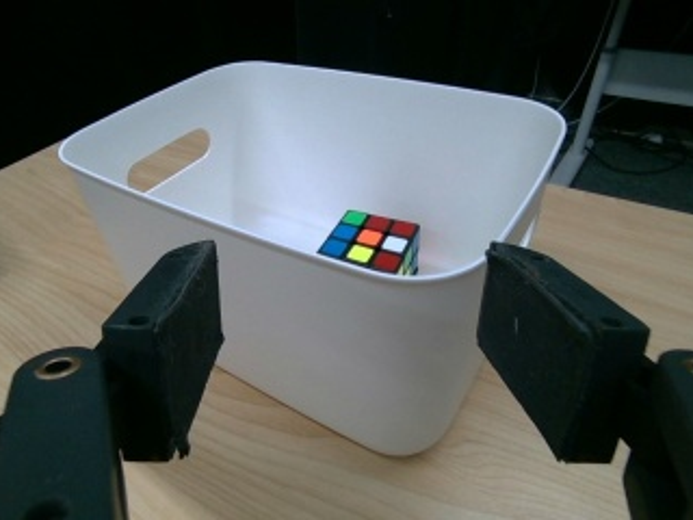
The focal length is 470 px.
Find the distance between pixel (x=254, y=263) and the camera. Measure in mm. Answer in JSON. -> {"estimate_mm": 203}
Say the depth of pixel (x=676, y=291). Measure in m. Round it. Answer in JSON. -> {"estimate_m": 0.37}
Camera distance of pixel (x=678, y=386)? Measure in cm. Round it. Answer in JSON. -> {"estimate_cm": 7}
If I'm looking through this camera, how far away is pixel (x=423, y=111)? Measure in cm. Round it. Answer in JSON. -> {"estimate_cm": 32}
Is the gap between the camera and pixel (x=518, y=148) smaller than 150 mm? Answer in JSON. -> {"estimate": false}
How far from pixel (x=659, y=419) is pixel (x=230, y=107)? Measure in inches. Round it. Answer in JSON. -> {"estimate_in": 15}
